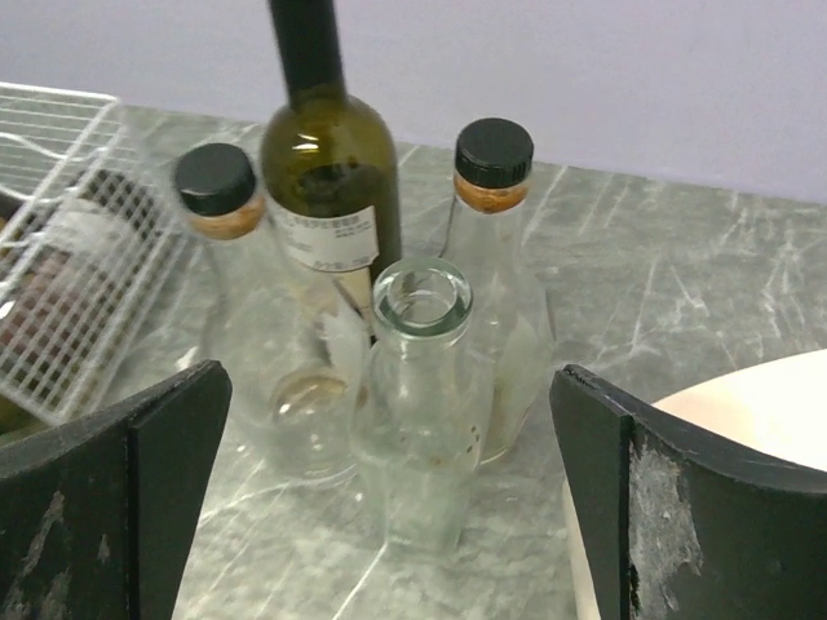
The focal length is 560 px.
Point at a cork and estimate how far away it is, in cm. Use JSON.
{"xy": [490, 200], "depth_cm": 21.0}
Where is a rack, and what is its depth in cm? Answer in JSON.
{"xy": [25, 141], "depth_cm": 42.0}
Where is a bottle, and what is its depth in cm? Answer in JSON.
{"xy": [494, 158], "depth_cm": 19.8}
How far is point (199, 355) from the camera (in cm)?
43.8
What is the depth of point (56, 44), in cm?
58.9
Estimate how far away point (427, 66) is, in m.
0.51
